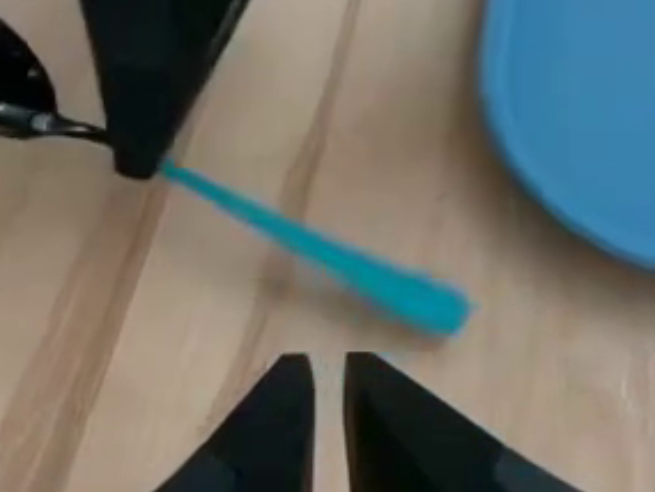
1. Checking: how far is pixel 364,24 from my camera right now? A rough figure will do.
Looks like 0.29 m.
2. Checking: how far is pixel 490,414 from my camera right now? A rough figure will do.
Looks like 0.23 m.
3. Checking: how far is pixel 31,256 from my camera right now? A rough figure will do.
Looks like 0.23 m.
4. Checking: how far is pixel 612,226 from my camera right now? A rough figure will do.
Looks like 0.24 m.
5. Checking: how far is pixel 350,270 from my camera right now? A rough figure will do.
Looks like 0.24 m.
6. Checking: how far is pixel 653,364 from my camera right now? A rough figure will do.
Looks like 0.24 m.
